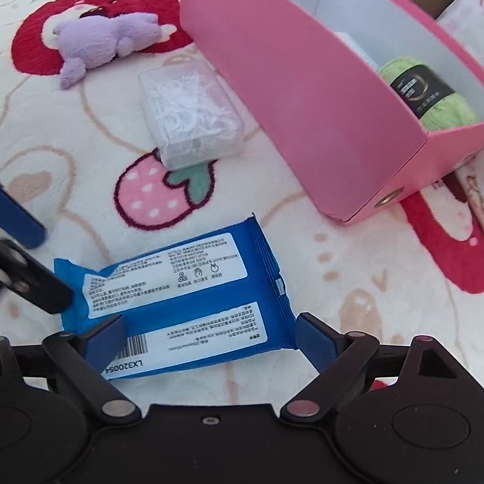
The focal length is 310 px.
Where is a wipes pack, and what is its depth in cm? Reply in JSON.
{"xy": [184, 289], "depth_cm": 16.2}
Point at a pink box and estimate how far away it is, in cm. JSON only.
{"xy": [297, 96], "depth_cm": 17.5}
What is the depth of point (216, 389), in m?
0.16
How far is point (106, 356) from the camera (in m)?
0.11
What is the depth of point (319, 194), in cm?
20.2
